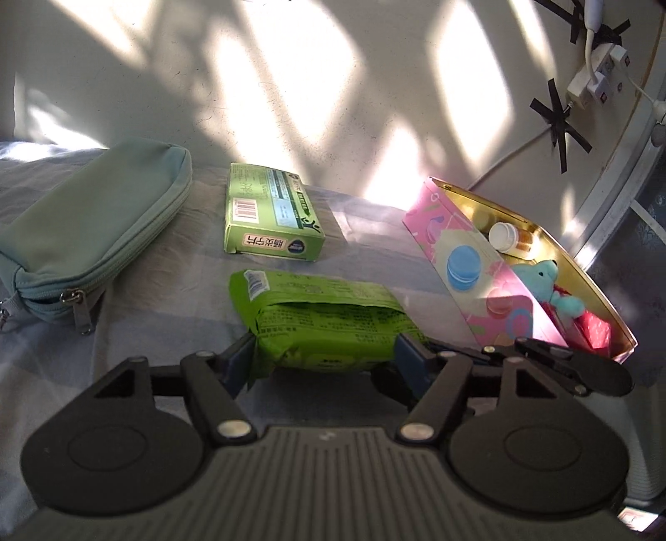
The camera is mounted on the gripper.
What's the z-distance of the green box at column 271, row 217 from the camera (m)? Its depth is about 0.249 m.
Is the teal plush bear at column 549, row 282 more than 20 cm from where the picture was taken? Yes
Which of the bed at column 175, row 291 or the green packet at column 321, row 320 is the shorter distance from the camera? The green packet is closer to the camera.
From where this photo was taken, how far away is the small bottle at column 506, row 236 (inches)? The small bottle at column 506, row 236 sits about 17.4 in away.
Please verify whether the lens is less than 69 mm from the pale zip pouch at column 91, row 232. No
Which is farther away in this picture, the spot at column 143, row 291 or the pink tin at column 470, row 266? Looks like the pink tin at column 470, row 266.
